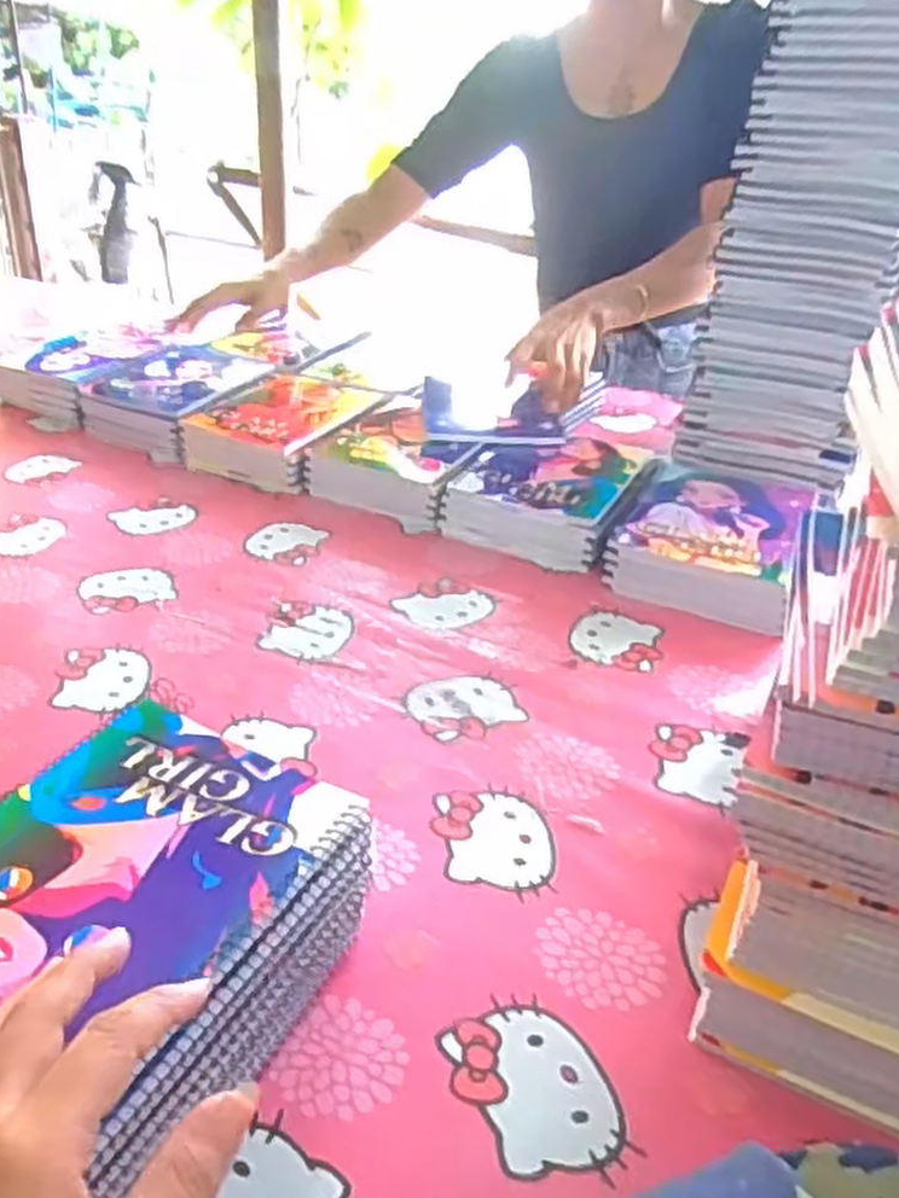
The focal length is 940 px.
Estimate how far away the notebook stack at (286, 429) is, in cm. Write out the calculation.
Opposite edges: (184, 466), (388, 395)
Physical size: about 24.7 cm
Apparent size = sqrt((388 - 184)^2 + (466 - 395)^2) = 216 px
Distance = focal length * physical size / apparent size = 940 * 24.7 / 216 = 107.5 cm
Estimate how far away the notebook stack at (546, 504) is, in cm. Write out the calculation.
Opposite edges: (442, 494), (633, 492)
Physical size: about 19.3 cm
Apparent size = sqrt((633 - 442)^2 + (494 - 492)^2) = 191 px
Distance = focal length * physical size / apparent size = 940 * 19.3 / 191 = 95.0 cm
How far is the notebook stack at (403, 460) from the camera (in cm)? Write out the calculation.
Opposite edges: (309, 452), (436, 527)
Physical size: about 16.1 cm
Apparent size = sqrt((436 - 309)^2 + (527 - 452)^2) = 147 px
Distance = focal length * physical size / apparent size = 940 * 16.1 / 147 = 103.0 cm
